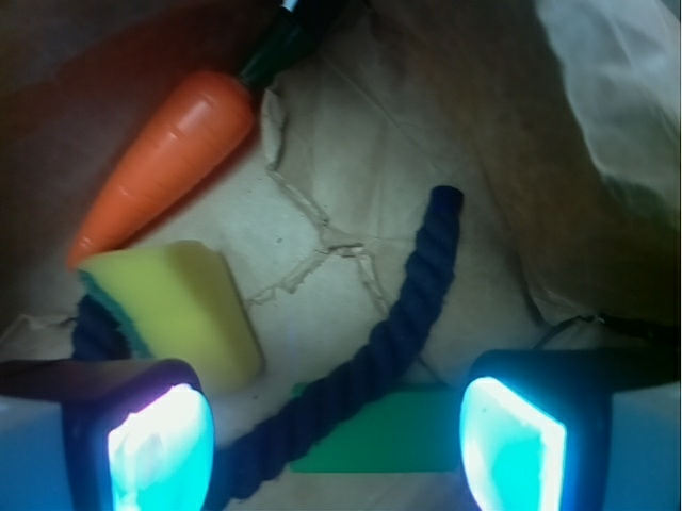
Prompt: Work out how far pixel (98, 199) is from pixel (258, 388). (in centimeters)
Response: About 9.5 centimeters

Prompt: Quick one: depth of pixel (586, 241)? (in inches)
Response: About 3.3 inches

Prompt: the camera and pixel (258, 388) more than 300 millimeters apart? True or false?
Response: False

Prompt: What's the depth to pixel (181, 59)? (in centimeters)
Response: About 12.0 centimeters

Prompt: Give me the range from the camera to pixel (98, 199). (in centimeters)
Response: About 12.8 centimeters

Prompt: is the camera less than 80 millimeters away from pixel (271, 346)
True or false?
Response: False

